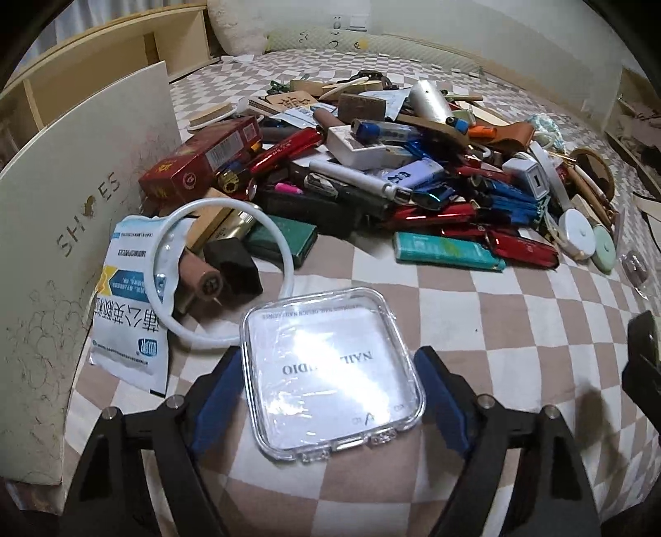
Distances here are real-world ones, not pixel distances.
Q: How far is point (272, 91) from point (280, 67)? Reply in plain English.
A: Taking depth into account, point (272, 91) and point (280, 67) are 365 mm apart.
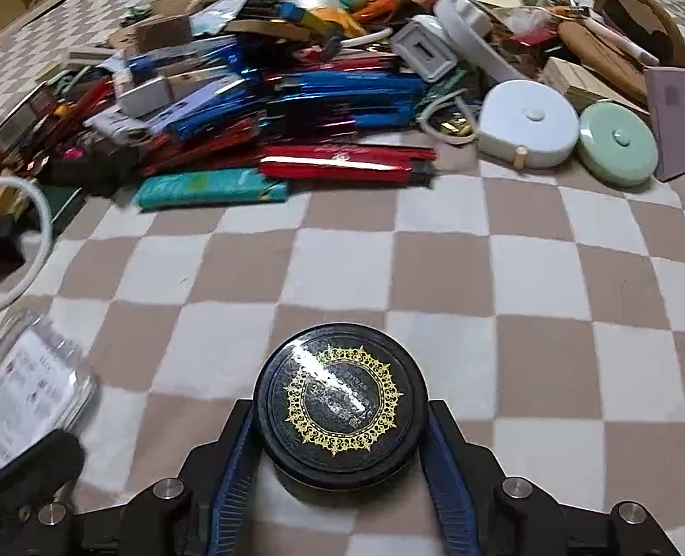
Q: How far is point (431, 312) from point (337, 504)? Reply in plain English.
A: Taking depth into account, point (431, 312) and point (337, 504) are 73 mm apart.
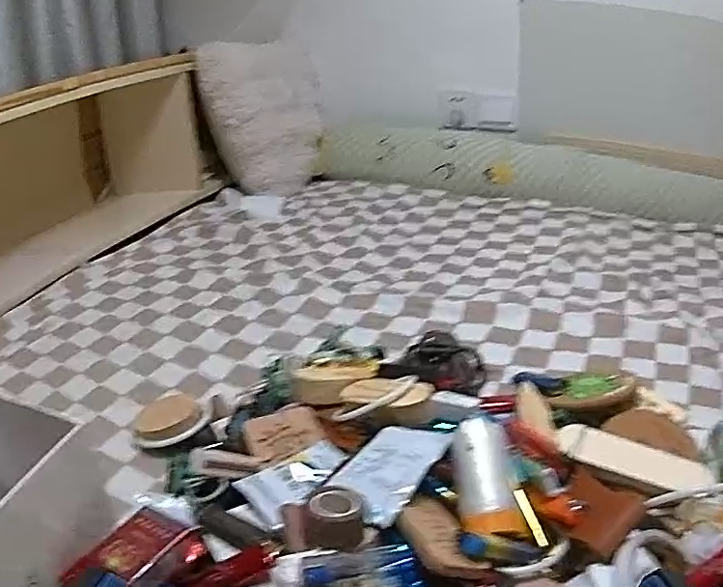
Q: How far is point (530, 492) from point (243, 389)? Reply in plain English.
A: Taking depth into account, point (530, 492) and point (243, 389) are 323 mm apart.
